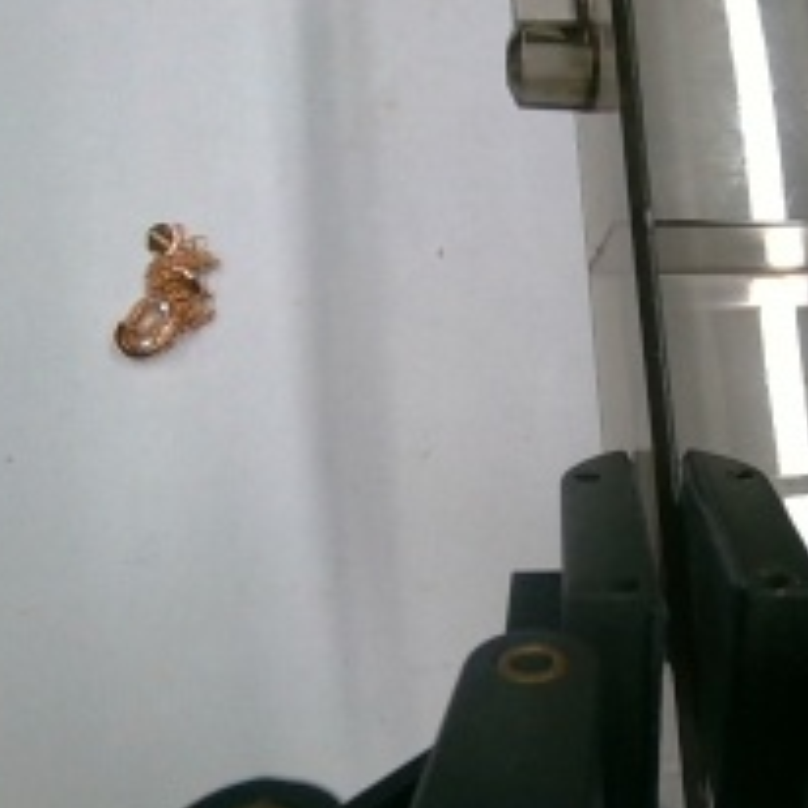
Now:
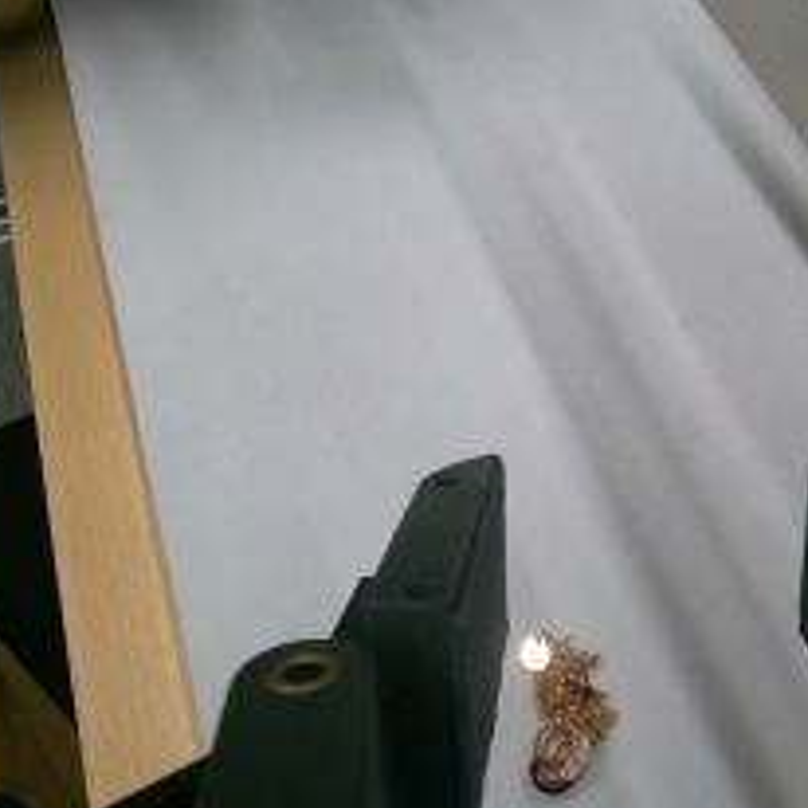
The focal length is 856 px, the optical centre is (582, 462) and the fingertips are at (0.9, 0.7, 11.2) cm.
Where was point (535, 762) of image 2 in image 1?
[123, 326]
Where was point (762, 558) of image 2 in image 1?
[402, 237]
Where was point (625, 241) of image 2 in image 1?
out of view
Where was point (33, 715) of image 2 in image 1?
out of view
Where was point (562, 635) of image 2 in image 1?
[193, 232]
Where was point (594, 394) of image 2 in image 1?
[329, 15]
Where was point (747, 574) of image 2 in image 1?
[382, 244]
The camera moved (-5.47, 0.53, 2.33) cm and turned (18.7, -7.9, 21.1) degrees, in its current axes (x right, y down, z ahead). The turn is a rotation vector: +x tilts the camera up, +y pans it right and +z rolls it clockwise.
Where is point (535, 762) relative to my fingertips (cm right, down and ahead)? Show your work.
Match in image 1: (123, 326)
Lens distortion: small
With the camera's turn undone = (123, 326) rotated by (-18.7, 7.9, -21.1) degrees = (285, 751)
Disparity in x = 285 - 535 = -250 px
Pixels from centre = 285 - 582 = -297 px
Depth = (focal length * move right - pixels from centre * move ahead) / disparity = (856 * (-5.47) - (-297) * 2.33) / (-250) = (-4682.32 - (-692.01)) / (-250) = -3990.31 / (-250) = 16.0 cm
Right of the camera = (x - centre x) * depth / focal length = (535 - 582) * 16.0 / 856 = -0.9 cm
Down from the camera = (y - centre y) * depth / focal length = (762 - 462) * 16.0 / 856 = 5.6 cm
Offset = (right, down, depth) - fingertips = (-0.9, 5.6, 16.0) - (0.9, 0.7, 11.2) = (-1.8, 4.9, 4.8) cm
Between the fingers? no
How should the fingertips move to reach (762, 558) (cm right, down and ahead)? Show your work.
Match in image 1: (402, 237)
Lens distortion: small
With the camera's turn undone = (402, 237) rotated by (-18.7, 7.9, -21.1) degrees = (508, 572)
Disparity in x = 508 - 762 = -254 px
Pixels from centre = 508 - 582 = -74 px
Depth = (focal length * move right - pixels from centre * move ahead) / disparity = (856 * (-5.47) - (-74) * 2.33) / (-254) = (-4682.32 - (-172.42)) / (-254) = -4509.9 / (-254) = 17.8 cm
Right of the camera = (x - centre x) * depth / focal length = (762 - 582) * 17.8 / 856 = 3.7 cm
Down from the camera = (y - centre y) * depth / focal length = (558 - 462) * 17.8 / 856 = 2.0 cm
Offset = (right, down, depth) - fingertips = (3.7, 2.0, 17.8) - (0.9, 0.7, 11.2) = (2.8, 1.3, 6.6) cm
Between the fingers? no
